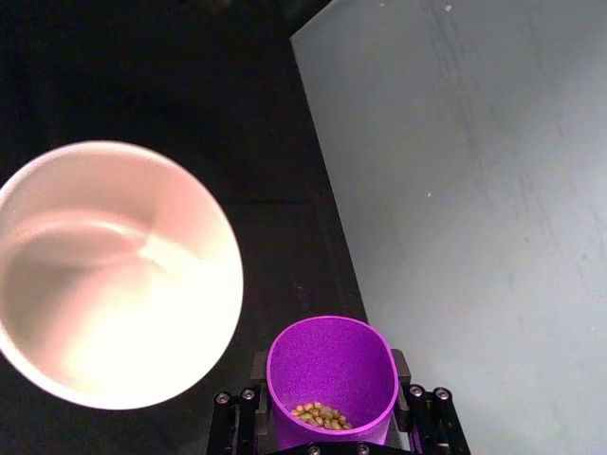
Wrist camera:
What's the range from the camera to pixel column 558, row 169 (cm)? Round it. 60 cm
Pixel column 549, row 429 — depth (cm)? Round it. 62 cm
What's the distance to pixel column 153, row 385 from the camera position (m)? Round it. 0.18 m
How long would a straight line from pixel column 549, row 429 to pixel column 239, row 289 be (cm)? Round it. 67 cm
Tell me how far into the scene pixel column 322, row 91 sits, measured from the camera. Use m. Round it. 0.85 m
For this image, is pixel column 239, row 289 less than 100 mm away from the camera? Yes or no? No
